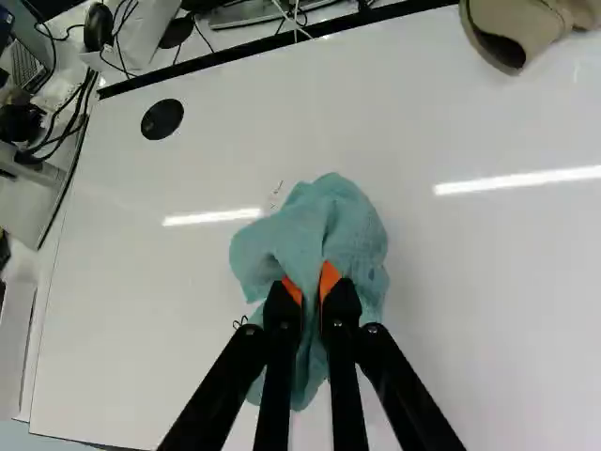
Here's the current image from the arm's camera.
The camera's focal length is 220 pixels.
Is pixel (415,95) less than 20 centimetres out from the lens?
1: Yes
2: No
2
Is pixel (110,374) less than 56 centimetres out from the lens?
1: Yes
2: No
1
Is pixel (529,178) less than 47 centimetres out from the lens?
1: No
2: Yes
2
Is pixel (500,187) less than 40 centimetres out from the lens?
1: Yes
2: No
1
Is pixel (199,134) less than 16 centimetres out from the lens?
1: No
2: Yes
1
Is pixel (438,91) less than 16 centimetres out from the lens?
1: No
2: Yes
1
how far away is pixel (164,179) from the camera in this shot
1: 19.3 centimetres
2: 37.1 centimetres
3: 71.4 centimetres
4: 10.0 centimetres
2
